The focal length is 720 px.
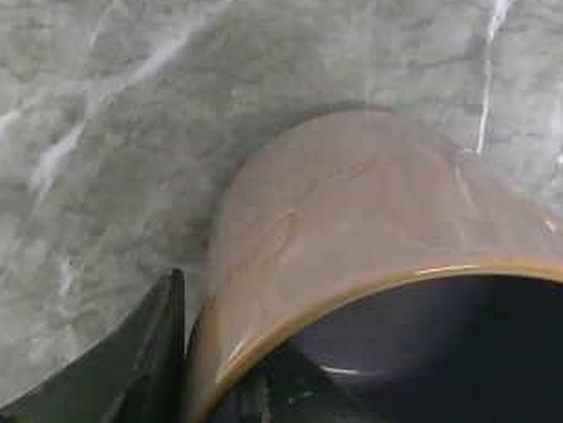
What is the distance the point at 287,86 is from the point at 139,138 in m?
0.045

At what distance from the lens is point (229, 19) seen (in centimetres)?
19.4

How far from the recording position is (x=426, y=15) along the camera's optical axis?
21.5 centimetres

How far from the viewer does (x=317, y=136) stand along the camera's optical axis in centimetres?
18.3

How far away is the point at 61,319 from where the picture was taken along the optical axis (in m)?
0.198

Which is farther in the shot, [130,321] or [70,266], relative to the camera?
[70,266]

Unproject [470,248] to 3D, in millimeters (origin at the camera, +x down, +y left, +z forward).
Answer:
(5, -25, 98)

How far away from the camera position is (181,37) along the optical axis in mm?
191

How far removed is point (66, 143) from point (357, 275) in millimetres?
115

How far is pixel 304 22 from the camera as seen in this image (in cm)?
20.2

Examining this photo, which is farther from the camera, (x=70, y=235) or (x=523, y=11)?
(x=523, y=11)

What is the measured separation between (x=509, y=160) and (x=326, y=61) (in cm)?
7.5

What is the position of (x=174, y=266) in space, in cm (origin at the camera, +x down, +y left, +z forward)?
(1.6, 3.1, 20.6)

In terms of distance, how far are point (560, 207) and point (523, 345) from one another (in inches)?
3.88

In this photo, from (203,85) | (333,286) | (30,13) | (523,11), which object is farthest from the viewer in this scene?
(523,11)

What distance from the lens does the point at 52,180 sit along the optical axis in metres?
0.188

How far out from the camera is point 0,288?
19.0cm

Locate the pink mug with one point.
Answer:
(364, 198)
